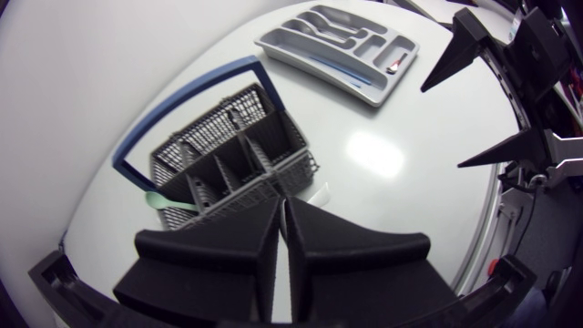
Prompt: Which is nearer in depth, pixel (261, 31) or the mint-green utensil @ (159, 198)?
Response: The mint-green utensil @ (159, 198).

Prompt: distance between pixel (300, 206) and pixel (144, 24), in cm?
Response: About 67.4 centimeters.

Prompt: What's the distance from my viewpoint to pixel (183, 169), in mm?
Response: About 258 millimeters.

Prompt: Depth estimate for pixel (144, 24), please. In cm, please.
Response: About 42.9 centimeters.

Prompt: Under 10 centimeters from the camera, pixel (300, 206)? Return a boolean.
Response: True

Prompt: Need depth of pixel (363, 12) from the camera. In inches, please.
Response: About 23.1 inches.

